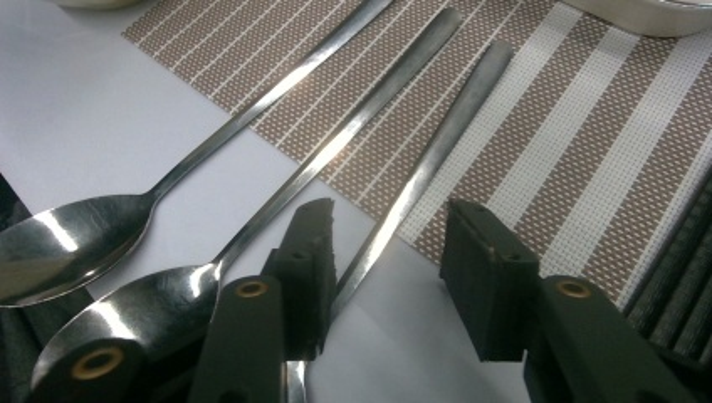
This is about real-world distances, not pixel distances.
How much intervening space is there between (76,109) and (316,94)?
0.103 meters

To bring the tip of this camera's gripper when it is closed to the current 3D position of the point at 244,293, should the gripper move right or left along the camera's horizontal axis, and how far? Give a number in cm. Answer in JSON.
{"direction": "left", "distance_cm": 2.9}

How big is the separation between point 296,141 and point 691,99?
13.9cm

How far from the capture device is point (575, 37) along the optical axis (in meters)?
0.140

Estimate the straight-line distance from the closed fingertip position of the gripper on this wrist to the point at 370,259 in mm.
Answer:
13

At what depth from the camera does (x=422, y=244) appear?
0.383 ft

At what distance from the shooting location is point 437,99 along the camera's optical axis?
136 millimetres

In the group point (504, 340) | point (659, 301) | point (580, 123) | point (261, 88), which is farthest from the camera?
point (261, 88)

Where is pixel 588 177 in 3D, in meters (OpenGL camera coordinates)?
(0.077, 0.008, -0.120)

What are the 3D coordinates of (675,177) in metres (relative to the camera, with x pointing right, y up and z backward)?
(0.103, 0.008, -0.117)

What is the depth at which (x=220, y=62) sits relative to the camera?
15.4cm

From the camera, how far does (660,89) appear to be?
0.422ft

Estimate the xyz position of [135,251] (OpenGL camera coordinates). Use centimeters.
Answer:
(-7.6, -1.7, -12.6)

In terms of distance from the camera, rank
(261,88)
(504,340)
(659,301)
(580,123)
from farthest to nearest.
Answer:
1. (261,88)
2. (580,123)
3. (659,301)
4. (504,340)

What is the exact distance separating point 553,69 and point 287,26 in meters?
0.109

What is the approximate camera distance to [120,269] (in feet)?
0.404

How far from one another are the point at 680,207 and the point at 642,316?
39mm

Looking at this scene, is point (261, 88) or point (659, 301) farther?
point (261, 88)

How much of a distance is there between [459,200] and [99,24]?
18.6 centimetres

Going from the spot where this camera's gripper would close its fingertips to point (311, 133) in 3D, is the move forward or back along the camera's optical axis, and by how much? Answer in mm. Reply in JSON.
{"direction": "forward", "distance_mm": 24}

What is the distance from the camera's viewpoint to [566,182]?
0.120 meters

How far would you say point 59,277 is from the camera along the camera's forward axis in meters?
0.114

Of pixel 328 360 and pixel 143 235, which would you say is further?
pixel 143 235

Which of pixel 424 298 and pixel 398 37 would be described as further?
pixel 398 37

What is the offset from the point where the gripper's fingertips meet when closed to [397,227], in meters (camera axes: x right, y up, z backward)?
(0.005, -0.002, -0.007)

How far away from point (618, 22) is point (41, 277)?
0.219 meters

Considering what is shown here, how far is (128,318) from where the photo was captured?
0.110m
